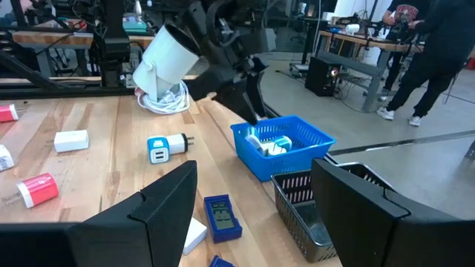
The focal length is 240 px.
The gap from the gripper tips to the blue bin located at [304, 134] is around thirty-eight centimetres.
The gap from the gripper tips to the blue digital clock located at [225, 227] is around twenty-one centimetres.
